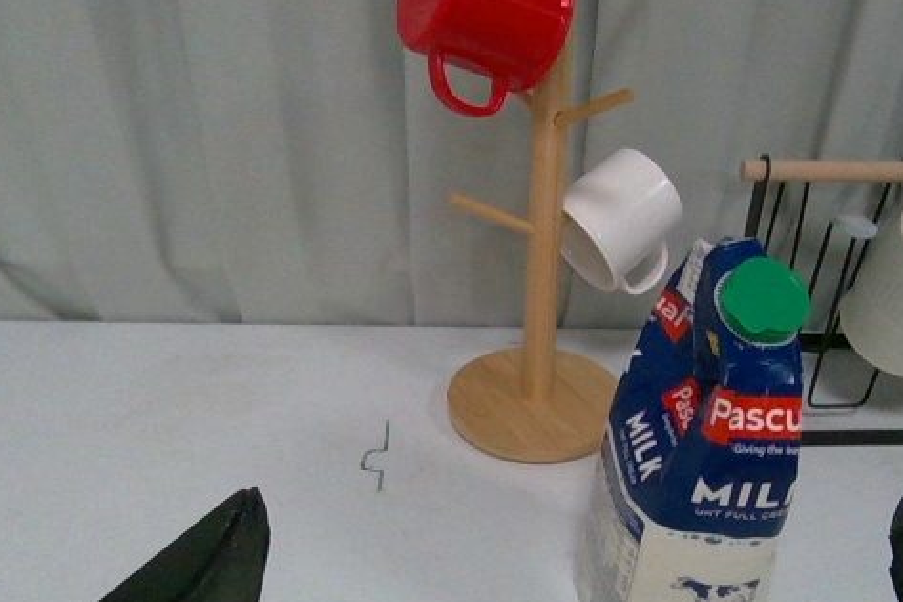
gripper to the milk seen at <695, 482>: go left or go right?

Right.

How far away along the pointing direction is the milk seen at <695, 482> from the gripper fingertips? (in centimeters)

14.3cm.

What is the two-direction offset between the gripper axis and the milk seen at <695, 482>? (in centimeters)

Right by 6.6cm, down by 12.2cm.

